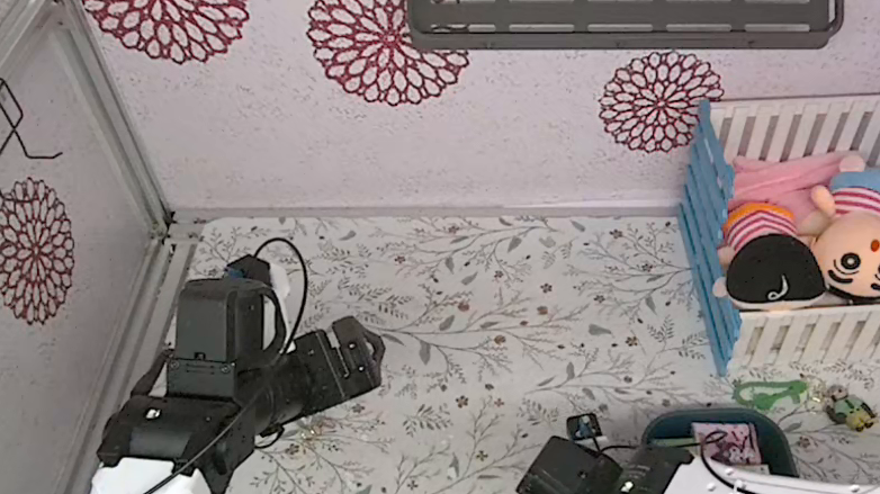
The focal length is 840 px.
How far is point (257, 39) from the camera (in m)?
1.062
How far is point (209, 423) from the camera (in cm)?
54.6
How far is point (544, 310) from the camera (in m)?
1.133
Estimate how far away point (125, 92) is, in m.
1.115
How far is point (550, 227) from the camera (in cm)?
123.4
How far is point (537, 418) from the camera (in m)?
1.023
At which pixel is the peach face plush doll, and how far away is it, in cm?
(861, 223), 104.2 cm
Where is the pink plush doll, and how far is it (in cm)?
(775, 192), 113.9 cm
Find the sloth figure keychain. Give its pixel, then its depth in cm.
(853, 412), 100.9 cm
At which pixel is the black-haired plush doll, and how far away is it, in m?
(779, 266), 1.004 m
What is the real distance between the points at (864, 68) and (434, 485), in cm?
77.6
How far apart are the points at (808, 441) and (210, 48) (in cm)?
89.2
